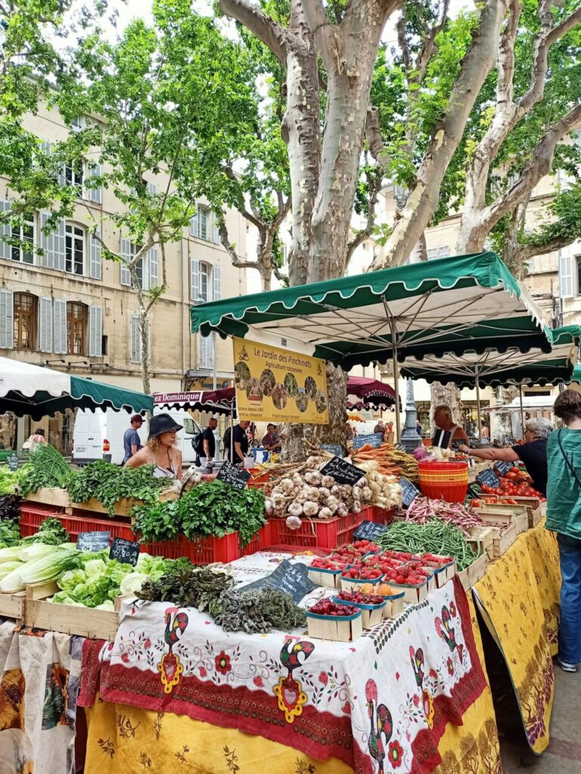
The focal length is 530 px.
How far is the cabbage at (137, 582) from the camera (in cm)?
282.0
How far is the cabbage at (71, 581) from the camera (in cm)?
300.4
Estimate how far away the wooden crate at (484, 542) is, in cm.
373.8
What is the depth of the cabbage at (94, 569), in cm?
313.7
